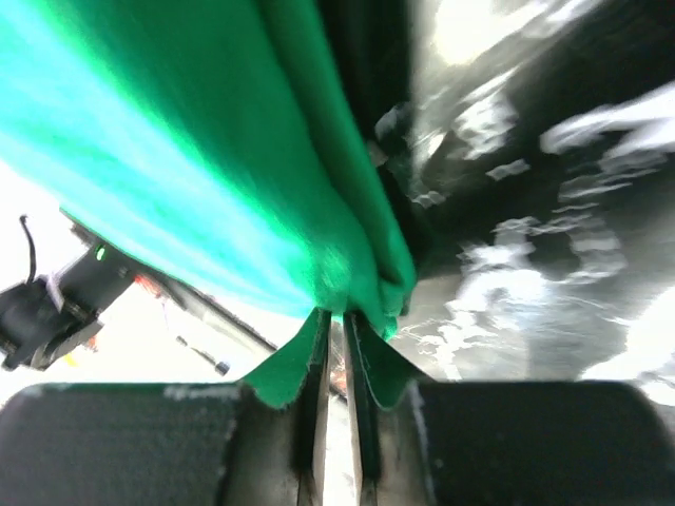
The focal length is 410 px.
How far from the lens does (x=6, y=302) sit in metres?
0.41

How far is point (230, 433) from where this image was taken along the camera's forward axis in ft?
0.12

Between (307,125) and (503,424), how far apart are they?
7.3 centimetres

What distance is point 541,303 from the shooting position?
0.308ft

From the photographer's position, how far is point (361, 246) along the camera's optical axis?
106mm

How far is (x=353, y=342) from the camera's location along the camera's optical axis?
108 millimetres

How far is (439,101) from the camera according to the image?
2.74 inches

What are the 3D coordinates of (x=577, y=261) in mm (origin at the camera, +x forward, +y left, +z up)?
(78, -45, -1)

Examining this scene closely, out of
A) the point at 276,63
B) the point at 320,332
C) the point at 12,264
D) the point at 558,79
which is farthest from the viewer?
the point at 12,264

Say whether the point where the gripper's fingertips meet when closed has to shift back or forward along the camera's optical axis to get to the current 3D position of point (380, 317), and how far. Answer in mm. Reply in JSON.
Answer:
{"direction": "back", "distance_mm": 22}

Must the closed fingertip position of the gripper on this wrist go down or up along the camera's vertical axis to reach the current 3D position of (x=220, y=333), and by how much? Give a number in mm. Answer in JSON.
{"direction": "down", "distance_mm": 71}

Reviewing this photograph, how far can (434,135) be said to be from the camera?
0.248 ft

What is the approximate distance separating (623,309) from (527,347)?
0.04 meters

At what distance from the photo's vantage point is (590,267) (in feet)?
0.25

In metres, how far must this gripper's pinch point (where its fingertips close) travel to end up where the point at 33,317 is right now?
0.41

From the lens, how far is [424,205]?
0.09 meters

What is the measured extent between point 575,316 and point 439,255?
0.109 ft

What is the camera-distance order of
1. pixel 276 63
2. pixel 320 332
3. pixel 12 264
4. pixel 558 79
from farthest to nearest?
pixel 12 264, pixel 320 332, pixel 276 63, pixel 558 79

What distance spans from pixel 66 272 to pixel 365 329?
0.46 m

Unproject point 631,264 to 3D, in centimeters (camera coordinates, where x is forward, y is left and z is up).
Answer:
(7.1, -5.0, -0.1)

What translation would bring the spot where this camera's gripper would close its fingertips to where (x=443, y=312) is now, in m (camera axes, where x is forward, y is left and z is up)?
(-0.024, -0.033, 0.003)

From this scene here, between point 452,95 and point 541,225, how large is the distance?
2.9cm

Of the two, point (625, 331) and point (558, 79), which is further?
point (625, 331)

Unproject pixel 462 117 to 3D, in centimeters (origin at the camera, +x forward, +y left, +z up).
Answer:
(6.9, -2.0, 2.4)

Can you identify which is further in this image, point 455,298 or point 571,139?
point 455,298

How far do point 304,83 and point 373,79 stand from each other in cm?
1.5

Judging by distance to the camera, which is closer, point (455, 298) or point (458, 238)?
point (458, 238)
